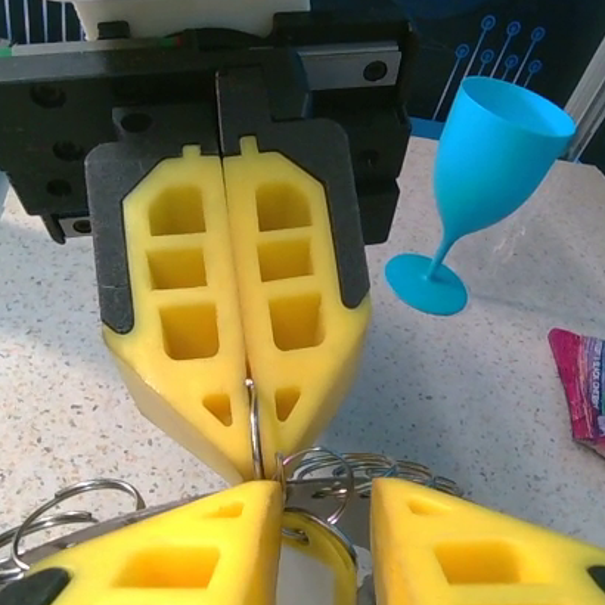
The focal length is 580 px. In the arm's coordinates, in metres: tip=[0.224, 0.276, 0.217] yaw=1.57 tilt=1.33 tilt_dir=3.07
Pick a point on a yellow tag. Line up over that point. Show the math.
Yellow tag: pixel (317, 568)
Where the gripper would land: (296, 557)
Error right in the picture: about 0.005 m
Error up in the picture: about -0.001 m
Picture right, in the arm's axes = (cos(yaw), sin(yaw)) = (cos(1.57), sin(1.57)) = (0.001, 1.000)
Picture up, in the arm's axes = (-sin(yaw), cos(yaw)) = (-1.000, 0.001)
Move = error right * picture right + error up * picture up = 0.005 * (0.001, 1.000) + (-0.001) * (-1.000, 0.001) = (0.001, 0.005) m
New position = tip + move = (0.224, 0.276) + (0.001, 0.005) = (0.225, 0.281) m
Distance to move = sqrt(0.001^2 + 0.005^2) = 0.005 m
Lined up before moving (within 0.02 m)? 0.005 < 0.02, so yes
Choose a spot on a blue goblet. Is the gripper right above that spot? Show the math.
Blue goblet: pixel (505, 136)
Where the gripper would land: (296, 557)
Error right in the picture: about 0.135 m
Error up in the picture: about 0.290 m
Picture right, in the arm's axes = (cos(yaw), sin(yaw)) = (cos(1.57), sin(1.57)) = (0.001, 1.000)
Picture up, in the arm's axes = (-sin(yaw), cos(yaw)) = (-1.000, 0.001)
Move = error right * picture right + error up * picture up = 0.135 * (0.001, 1.000) + 0.290 * (-1.000, 0.001) = (-0.290, 0.135) m
New position = tip + move = (0.224, 0.276) + (-0.290, 0.135) = (-0.066, 0.411) m
Distance to move = sqrt((-0.290)^2 + 0.135^2) = 0.320 m
Lined up (within 0.02 m)? 0.320 >= 0.02, so no
